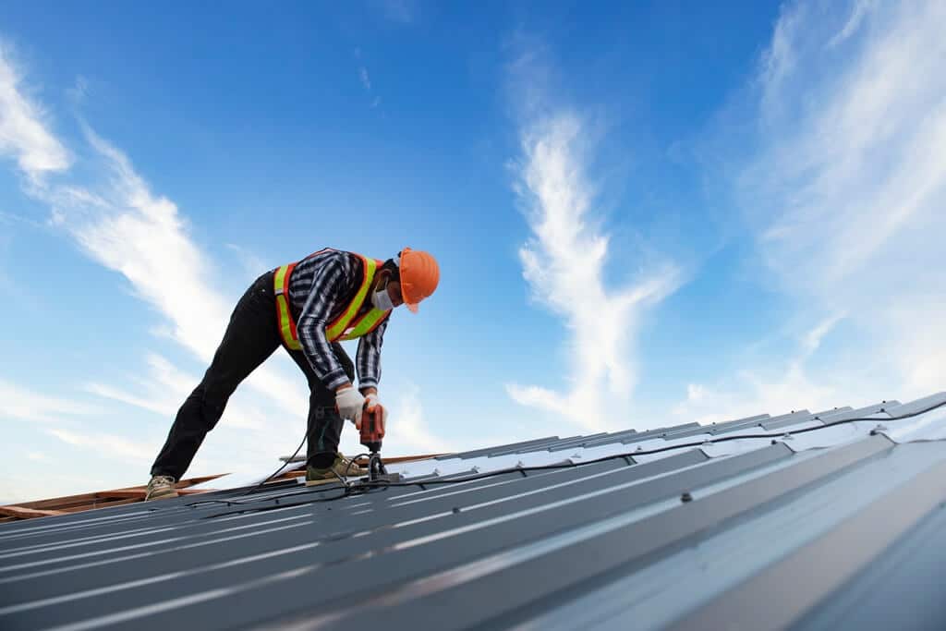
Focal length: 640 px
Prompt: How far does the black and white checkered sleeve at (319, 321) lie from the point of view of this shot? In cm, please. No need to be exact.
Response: I'd say 241 centimeters.

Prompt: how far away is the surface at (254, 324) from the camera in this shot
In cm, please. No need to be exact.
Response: Around 269 centimeters.

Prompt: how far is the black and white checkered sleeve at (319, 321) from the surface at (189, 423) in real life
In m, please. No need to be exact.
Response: Close to 0.83 meters.

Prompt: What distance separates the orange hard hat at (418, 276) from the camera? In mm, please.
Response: The depth is 2615 millimeters.

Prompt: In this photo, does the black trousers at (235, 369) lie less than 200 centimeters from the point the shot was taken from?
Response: no

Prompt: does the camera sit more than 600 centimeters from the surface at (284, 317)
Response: no

